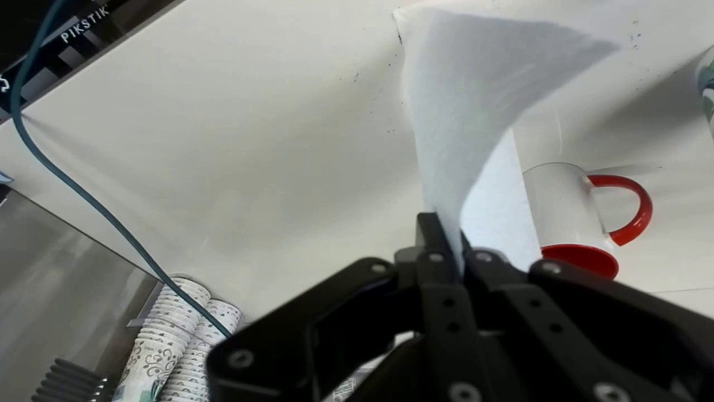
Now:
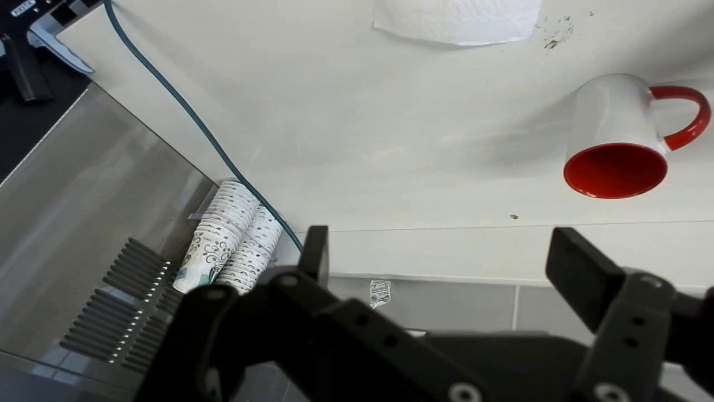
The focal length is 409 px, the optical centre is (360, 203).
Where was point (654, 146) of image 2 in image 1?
[600, 244]
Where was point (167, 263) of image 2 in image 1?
[103, 381]
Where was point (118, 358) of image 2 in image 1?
out of view
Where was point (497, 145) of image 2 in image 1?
hidden
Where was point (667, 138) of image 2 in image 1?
[613, 234]
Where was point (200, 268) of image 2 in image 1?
[140, 384]
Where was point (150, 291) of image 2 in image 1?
out of view
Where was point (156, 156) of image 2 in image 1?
[90, 262]
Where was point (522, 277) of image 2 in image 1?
hidden
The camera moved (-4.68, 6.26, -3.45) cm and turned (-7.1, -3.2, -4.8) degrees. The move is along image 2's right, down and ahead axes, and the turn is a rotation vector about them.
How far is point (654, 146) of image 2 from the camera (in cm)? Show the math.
Same point in image 1: (600, 244)
Lens distortion: small
Without the rotation = (600, 244) rotated by (7.1, 3.2, 4.8) degrees = (627, 215)
Disparity in y = 215 - 146 = 69 px
Pixels from centre = 215 - 203 = 12 px
Depth = (focal length × move down - pixels from centre × move ahead) / disparity = (409 × 6.26 - 12 × (-3.45)) / 69 = (2560.34 - (-41.4)) / 69 = 2601.74 / 69 = 37.7 cm
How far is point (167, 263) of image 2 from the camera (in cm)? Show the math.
Same point in image 1: (103, 381)
Lens distortion: small
Without the rotation = (103, 381) rotated by (7.1, 3.2, 4.8) degrees = (132, 300)
Disparity in y = 300 - 263 = 37 px
Pixels from centre = 300 - 203 = 97 px
Depth = (focal length × move down - pixels from centre × move ahead) / disparity = (409 × 6.26 - 97 × (-3.45)) / 37 = (2560.34 - (-334.65)) / 37 = 2894.99 / 37 = 78.2 cm
